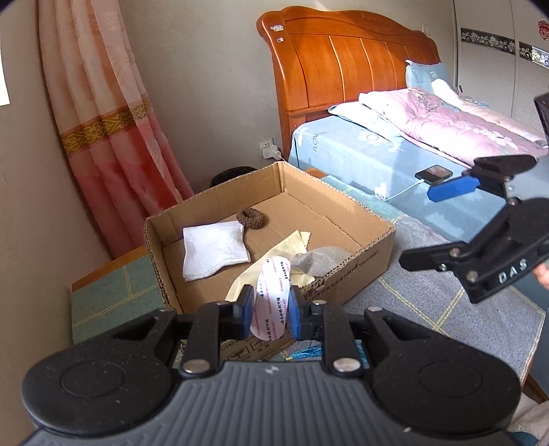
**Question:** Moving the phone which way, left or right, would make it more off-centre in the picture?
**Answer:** Right.

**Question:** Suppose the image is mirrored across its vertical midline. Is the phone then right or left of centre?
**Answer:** Left.

